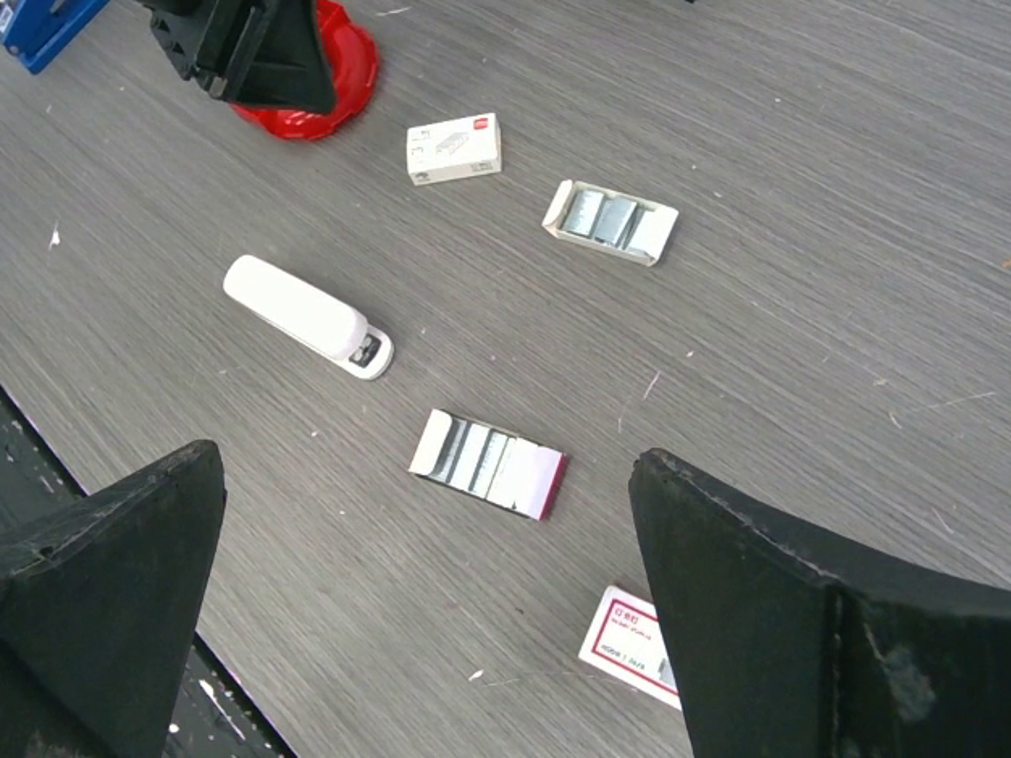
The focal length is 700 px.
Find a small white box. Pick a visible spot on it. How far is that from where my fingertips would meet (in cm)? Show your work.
Where the fingertips would meet: at (424, 463), depth ~ 14.9 cm
Small white box: at (449, 147), depth ~ 41.1 cm
Ahead = object depth - fingertip depth = 41.1 - 14.9 = 26.2 cm
Right of the fingertips ~ 0.9 cm
Down from the fingertips ~ -15.4 cm
Distance = sqrt(ahead**2 + right**2 + down**2) = sqrt(26.2**2 + 0.9**2 + (-15.4)**2) = 30.4 cm
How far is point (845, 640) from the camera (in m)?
0.073
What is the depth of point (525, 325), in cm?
38.6
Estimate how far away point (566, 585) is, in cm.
34.4
